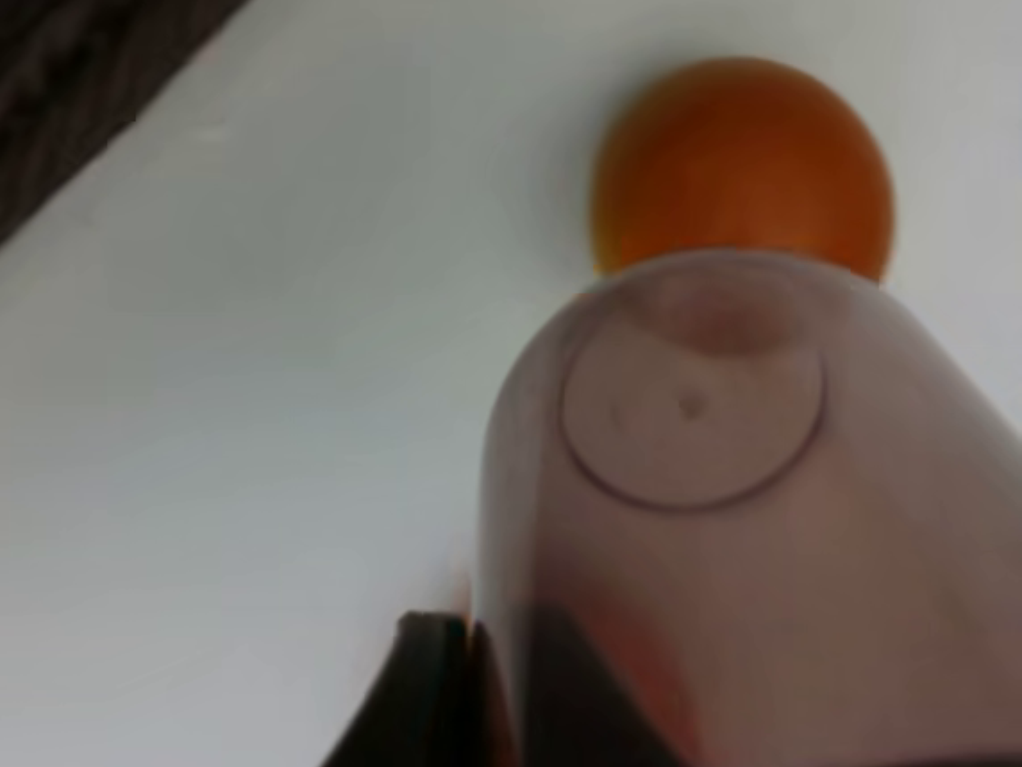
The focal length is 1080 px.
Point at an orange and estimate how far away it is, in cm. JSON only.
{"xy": [744, 165], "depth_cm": 21.8}
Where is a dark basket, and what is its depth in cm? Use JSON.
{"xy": [6, 77], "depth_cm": 25.7}
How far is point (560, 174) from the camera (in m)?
0.268
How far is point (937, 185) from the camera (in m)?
0.263
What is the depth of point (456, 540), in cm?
29.1
